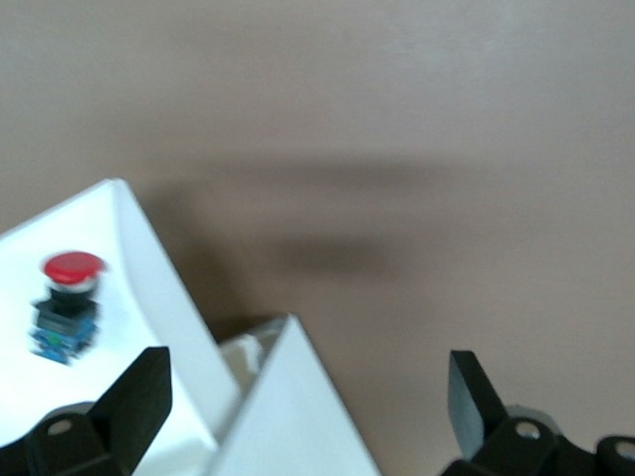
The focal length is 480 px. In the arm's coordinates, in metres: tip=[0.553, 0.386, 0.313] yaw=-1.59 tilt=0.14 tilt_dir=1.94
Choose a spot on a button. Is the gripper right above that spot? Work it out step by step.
Button: pixel (66, 300)
Spot straight below the gripper: (373, 196)
Offset right in the picture ≈ -0.220 m
Offset up in the picture ≈ -0.051 m
Picture right, in the arm's axes = (cos(yaw), sin(yaw)) = (cos(-1.59), sin(-1.59)) = (-0.019, -1.000)
Picture up, in the arm's axes = (-sin(yaw), cos(yaw)) = (1.000, -0.019)
Move = offset right · picture right + offset up · picture up = -0.220 · (-0.019, -1.000) + (-0.051) · (1.000, -0.019) = (-0.047, 0.221) m
Goal = tip + move = (0.553, 0.386) + (-0.047, 0.221) = (0.506, 0.607) m
Length of the move = √((-0.047)² + 0.221²) = 0.226 m
Lined up (within 0.02 m)? 0.226 ≥ 0.02, so no
